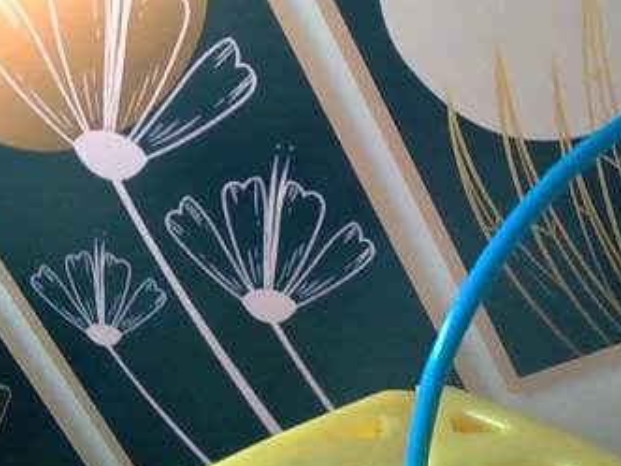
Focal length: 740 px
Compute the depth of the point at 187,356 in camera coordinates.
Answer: The distance between the lens and the point at 187,356 is 64.6 centimetres.
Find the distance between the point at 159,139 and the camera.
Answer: The camera's distance to the point at 159,139 comes out to 57.5 centimetres.
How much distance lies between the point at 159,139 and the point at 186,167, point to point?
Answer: Going straight from the point at 159,139 to the point at 186,167 covers 2.9 centimetres.
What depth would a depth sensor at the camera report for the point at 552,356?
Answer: The point at 552,356 is at a depth of 57.1 centimetres.
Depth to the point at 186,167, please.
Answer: From where the picture was taken, the point at 186,167 is about 57.9 centimetres away.
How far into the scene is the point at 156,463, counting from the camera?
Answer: Along the camera's viewing axis, the point at 156,463 is 69.6 centimetres out.
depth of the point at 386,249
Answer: The point at 386,249 sits 56.9 centimetres from the camera.
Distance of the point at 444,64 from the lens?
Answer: From where the picture was taken, the point at 444,64 is about 50.5 centimetres away.
